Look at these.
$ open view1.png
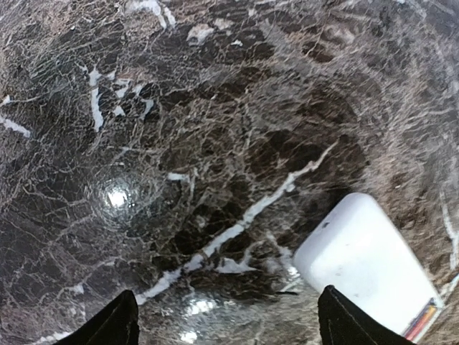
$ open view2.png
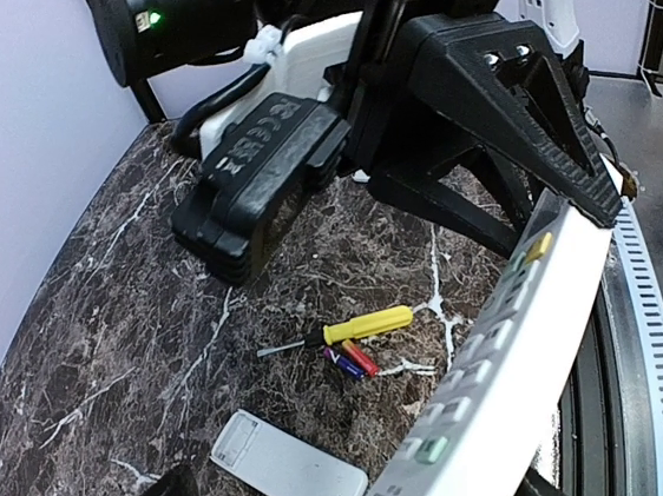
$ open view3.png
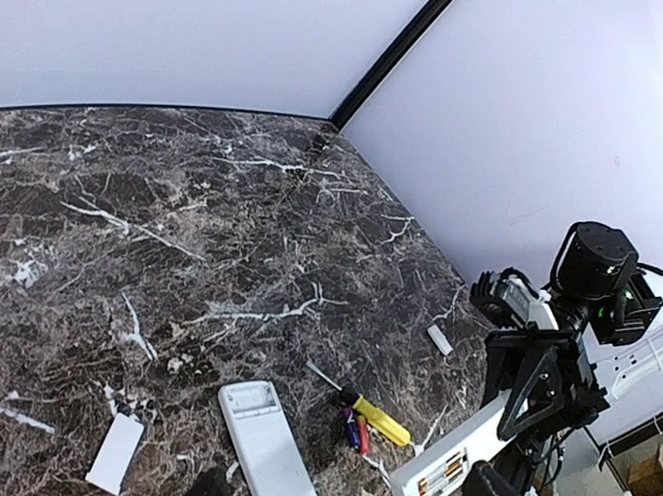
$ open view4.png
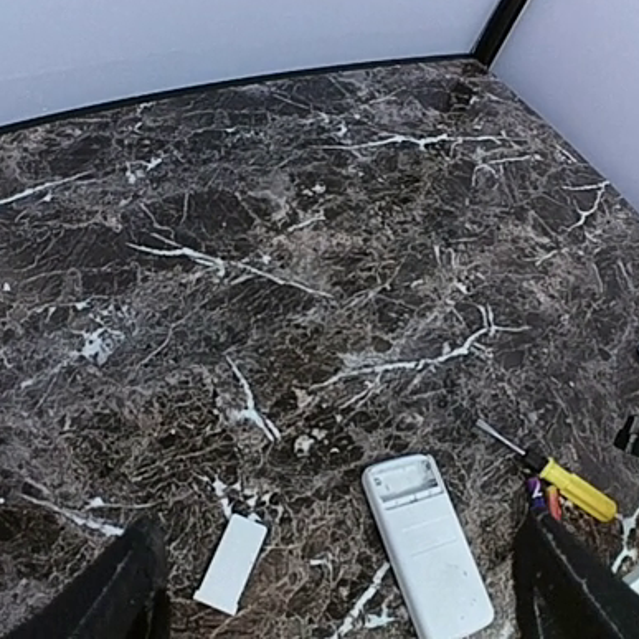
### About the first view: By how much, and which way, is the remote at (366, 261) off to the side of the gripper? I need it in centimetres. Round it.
7 cm right

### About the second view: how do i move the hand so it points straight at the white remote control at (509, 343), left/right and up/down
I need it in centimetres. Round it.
4 cm right, 3 cm up

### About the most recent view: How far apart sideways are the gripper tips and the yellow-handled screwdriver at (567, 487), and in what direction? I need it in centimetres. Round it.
18 cm right

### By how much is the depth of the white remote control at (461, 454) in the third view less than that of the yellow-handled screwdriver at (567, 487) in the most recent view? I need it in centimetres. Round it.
13 cm

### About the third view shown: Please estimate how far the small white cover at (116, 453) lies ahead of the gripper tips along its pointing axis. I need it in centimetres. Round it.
about 11 cm

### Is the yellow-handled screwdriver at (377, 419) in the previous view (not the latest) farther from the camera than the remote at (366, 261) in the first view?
yes

